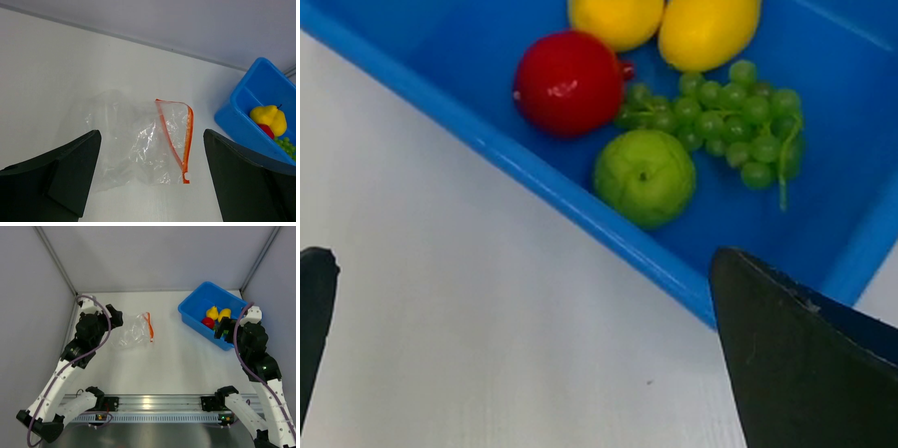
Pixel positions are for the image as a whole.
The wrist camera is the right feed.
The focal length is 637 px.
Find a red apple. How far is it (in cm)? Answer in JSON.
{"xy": [569, 82], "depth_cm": 41.7}
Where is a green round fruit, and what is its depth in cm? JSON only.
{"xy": [646, 177], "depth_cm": 39.3}
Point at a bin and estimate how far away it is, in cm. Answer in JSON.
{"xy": [424, 21], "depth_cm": 51.5}
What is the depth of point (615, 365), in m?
0.420
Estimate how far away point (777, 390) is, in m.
0.110
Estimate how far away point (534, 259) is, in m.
0.454
